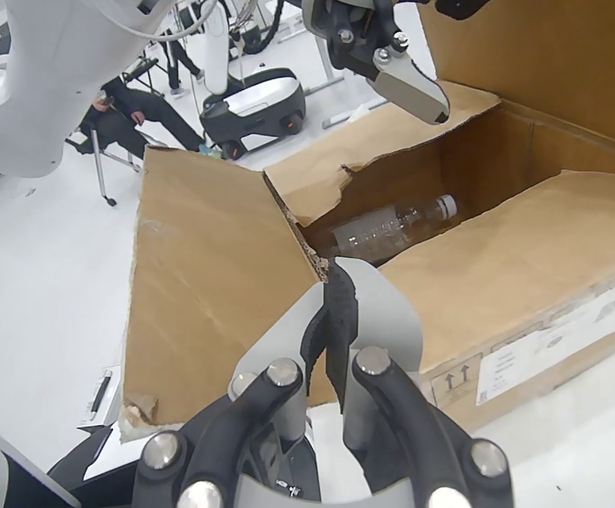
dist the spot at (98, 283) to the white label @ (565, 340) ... 224.7 centimetres
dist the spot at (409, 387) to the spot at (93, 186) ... 362.7 centimetres
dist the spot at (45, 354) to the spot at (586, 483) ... 221.0 centimetres
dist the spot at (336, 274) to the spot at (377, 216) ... 30.5 centimetres
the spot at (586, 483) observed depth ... 20.8 centimetres
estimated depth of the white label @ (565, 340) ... 19.1 centimetres
